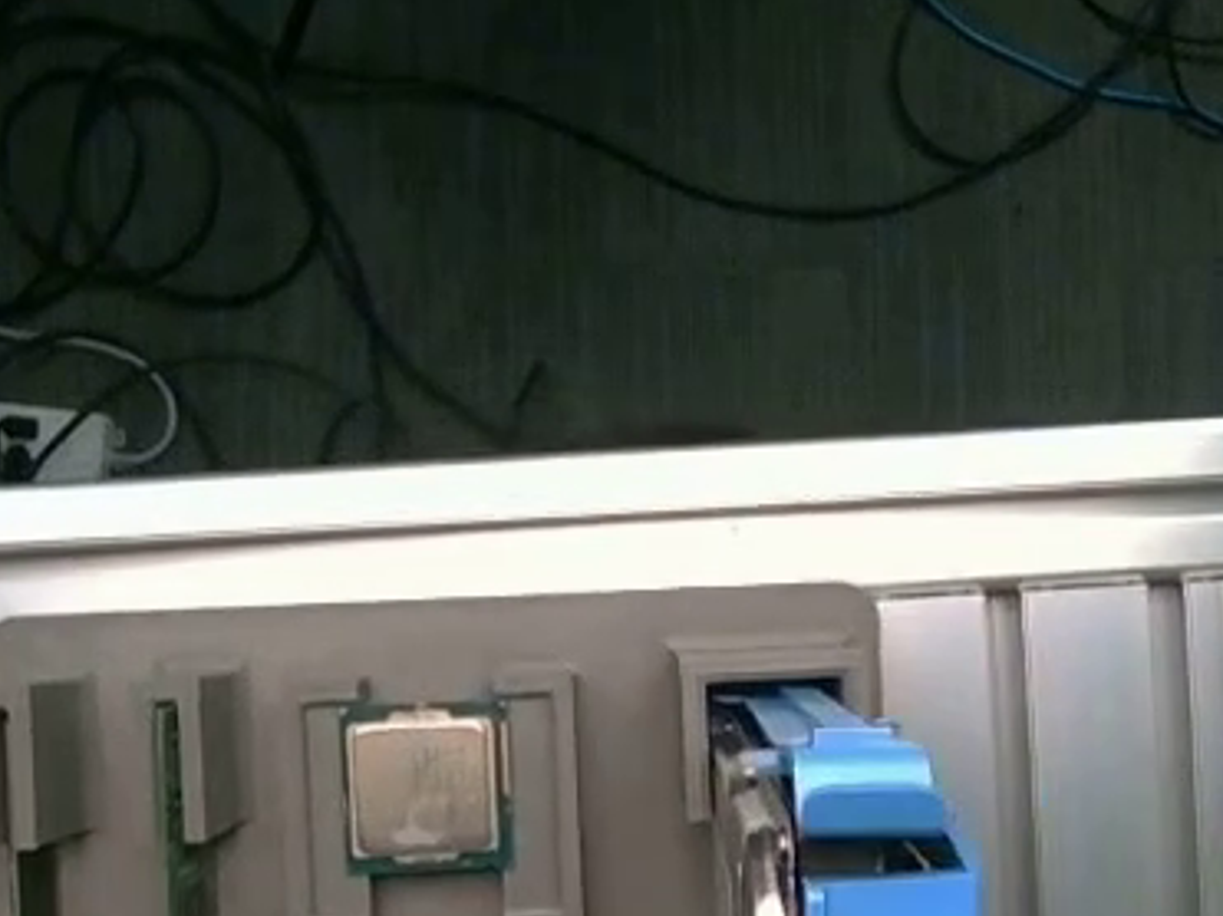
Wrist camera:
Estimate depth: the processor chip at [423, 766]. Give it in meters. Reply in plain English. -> From where the picture was taken, the processor chip at [423, 766] is about 0.287 meters away.
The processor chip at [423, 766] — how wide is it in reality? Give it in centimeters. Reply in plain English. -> The physical width of the processor chip at [423, 766] comes out to 3.5 centimeters.
